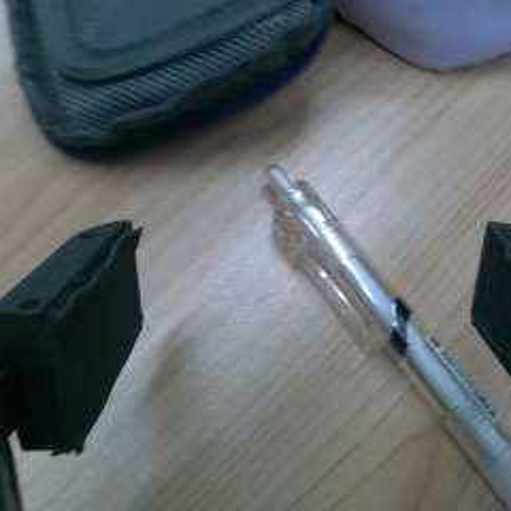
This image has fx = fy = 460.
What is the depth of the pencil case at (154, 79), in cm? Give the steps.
Actual size ≈ 8.7 cm
Opposite edges: (20, 79), (290, 79)
Size in the image = 290 − 20 = 270 px
Distance = focal length × actual size ÷ size in the image = 460 × 8.7 ÷ 270 = 14.8 cm
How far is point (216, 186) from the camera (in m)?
0.144
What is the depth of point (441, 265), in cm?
13.5
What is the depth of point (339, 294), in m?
0.130
